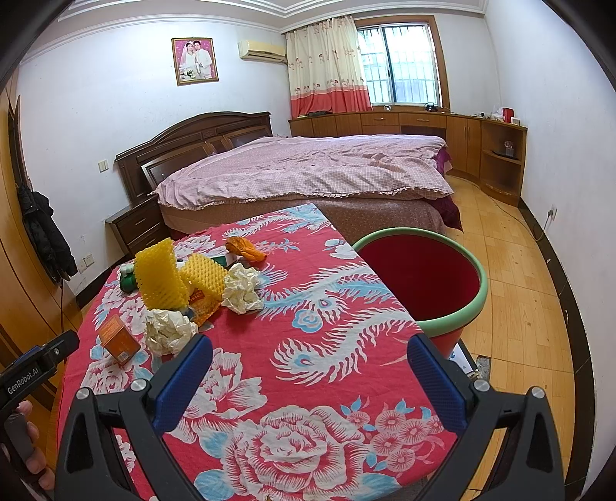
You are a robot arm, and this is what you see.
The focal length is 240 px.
Q: Quick one: the cloth near (308,308) or the point at (434,189), which is farther out from the camera?
A: The point at (434,189).
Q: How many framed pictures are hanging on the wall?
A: There is one framed picture on the wall.
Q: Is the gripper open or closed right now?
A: The gripper is open, with its two fingers wide apart.
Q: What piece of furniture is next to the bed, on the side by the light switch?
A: A dark wooden nightstand is next to the bed.
Q: The point at (242,140) is it farther from camera than the point at (476,210)? Return a boolean.
A: True
